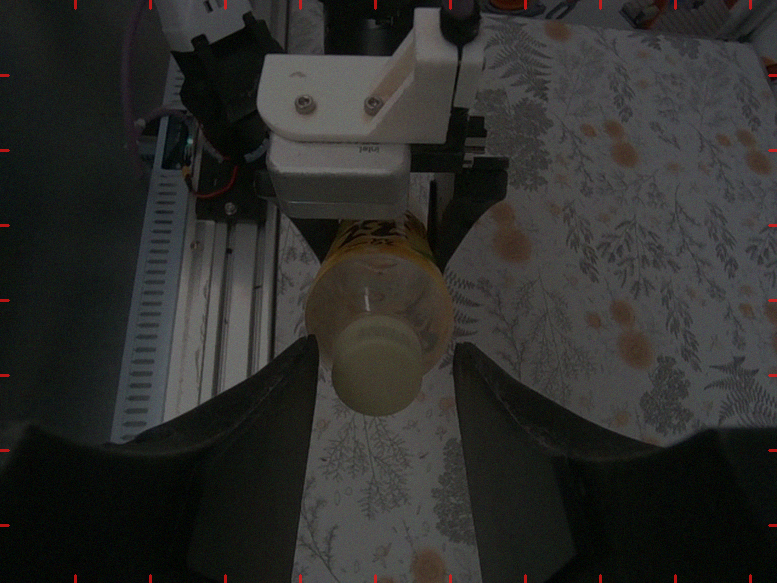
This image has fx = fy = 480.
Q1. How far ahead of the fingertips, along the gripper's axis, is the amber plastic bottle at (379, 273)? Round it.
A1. 4 cm.

